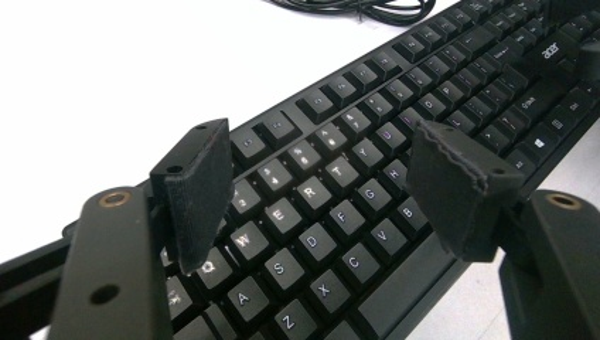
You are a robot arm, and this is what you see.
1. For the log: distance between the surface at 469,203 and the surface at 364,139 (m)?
0.093 m.
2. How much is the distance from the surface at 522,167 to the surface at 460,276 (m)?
0.076 m.
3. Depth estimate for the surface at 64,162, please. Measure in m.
0.163 m.
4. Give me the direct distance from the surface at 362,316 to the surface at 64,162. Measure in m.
0.169 m.
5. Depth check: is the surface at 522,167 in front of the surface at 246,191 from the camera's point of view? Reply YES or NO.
NO.
